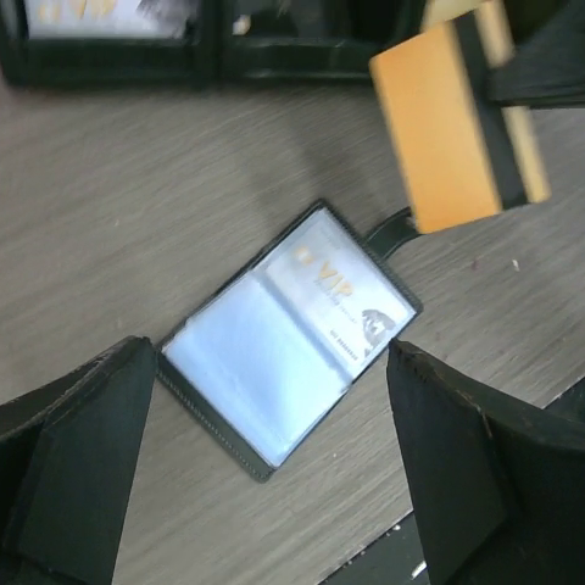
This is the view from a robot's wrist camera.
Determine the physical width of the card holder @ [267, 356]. Approx. 10 cm.
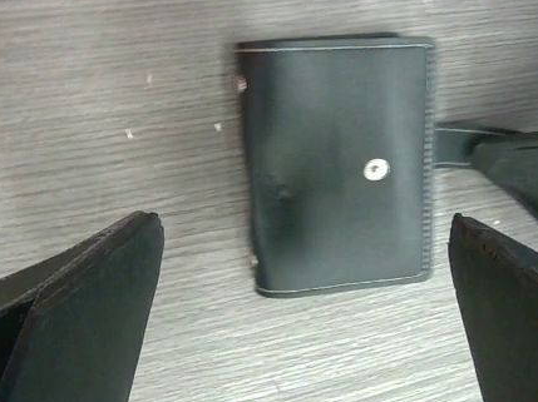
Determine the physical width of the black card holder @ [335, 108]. Approx. 8 cm.
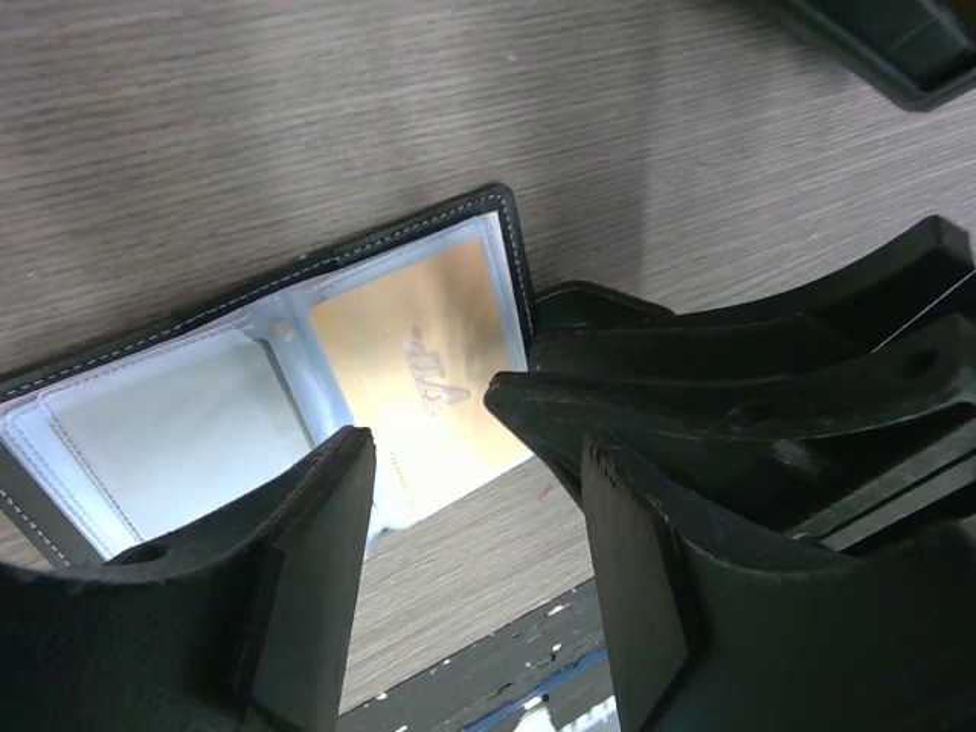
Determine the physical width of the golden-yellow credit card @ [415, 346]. Approx. 6 cm.
